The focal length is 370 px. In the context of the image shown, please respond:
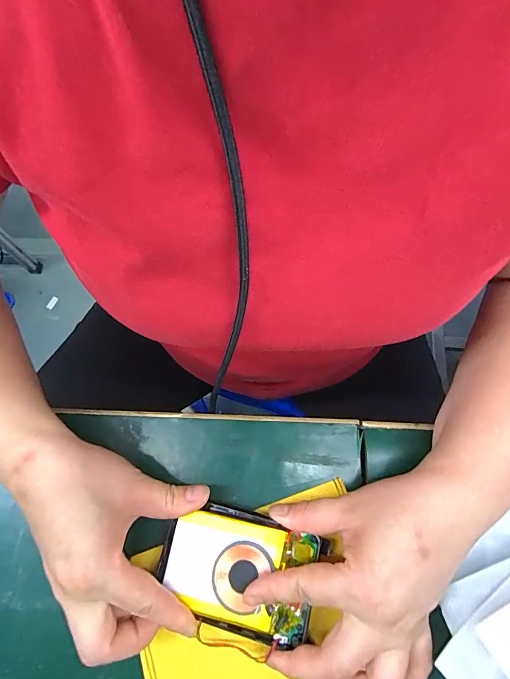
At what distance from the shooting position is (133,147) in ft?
0.507

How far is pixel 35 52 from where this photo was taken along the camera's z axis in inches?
5.22

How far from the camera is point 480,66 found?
0.138 m

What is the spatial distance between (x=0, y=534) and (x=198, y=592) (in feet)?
0.522

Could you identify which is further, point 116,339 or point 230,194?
point 116,339

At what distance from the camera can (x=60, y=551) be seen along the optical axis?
21.1 cm

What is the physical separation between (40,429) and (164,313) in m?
0.108

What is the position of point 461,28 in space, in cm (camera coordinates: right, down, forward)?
(7.2, -10.9, 13.1)

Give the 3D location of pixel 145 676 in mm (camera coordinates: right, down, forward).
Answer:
(-73, 225, 246)

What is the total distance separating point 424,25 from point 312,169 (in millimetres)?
61

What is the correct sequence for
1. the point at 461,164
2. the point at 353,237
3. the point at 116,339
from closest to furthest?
the point at 461,164, the point at 353,237, the point at 116,339

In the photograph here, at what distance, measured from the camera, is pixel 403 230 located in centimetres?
18.6

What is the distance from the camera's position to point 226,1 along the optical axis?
0.405ft

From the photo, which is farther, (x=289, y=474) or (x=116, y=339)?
(x=116, y=339)

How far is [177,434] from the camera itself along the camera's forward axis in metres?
0.296

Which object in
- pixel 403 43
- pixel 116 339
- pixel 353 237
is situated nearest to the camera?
pixel 403 43

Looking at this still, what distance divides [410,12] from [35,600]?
390 mm

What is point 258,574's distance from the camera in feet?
0.812

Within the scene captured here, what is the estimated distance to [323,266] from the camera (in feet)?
0.669

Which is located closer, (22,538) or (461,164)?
(461,164)

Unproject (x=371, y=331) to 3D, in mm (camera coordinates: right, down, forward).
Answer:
(75, -5, 241)

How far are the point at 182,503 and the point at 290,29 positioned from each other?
0.260m

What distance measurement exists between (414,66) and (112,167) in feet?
0.413
